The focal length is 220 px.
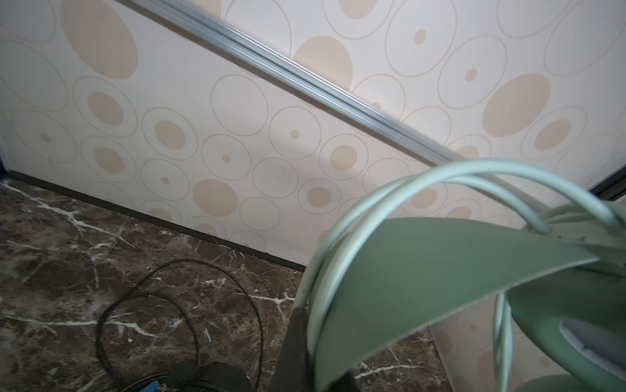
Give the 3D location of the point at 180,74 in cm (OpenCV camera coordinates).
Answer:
(-22.2, -19.4, 37.4)

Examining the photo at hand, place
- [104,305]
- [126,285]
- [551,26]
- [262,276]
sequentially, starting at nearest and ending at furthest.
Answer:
[551,26] → [104,305] → [126,285] → [262,276]

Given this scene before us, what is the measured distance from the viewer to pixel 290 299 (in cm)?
53.8

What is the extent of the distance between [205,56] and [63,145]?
36.3 centimetres

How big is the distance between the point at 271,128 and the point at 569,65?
508mm

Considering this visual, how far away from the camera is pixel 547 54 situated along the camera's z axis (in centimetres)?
34.6

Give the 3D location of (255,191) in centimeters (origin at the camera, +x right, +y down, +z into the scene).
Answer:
(-12.9, -0.9, 51.6)

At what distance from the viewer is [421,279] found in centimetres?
6.8

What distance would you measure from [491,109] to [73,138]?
2.641ft

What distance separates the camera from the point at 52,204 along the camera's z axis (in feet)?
1.469

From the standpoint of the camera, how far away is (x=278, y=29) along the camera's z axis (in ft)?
1.097

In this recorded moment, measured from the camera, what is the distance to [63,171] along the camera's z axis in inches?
18.84

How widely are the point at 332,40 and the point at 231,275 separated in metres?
0.486

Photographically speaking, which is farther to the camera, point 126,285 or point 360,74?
point 126,285

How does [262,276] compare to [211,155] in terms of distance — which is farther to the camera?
[262,276]

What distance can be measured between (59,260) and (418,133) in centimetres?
68.4

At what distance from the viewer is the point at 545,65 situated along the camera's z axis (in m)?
0.356

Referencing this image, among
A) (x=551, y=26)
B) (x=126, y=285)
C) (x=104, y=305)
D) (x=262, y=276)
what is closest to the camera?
(x=551, y=26)

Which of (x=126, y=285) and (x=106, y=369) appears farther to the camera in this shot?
(x=126, y=285)

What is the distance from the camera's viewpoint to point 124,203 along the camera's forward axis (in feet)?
1.723

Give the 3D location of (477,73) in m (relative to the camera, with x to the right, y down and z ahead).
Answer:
(0.277, -0.190, 0.364)

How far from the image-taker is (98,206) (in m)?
0.485

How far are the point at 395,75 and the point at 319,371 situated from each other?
16.17 inches
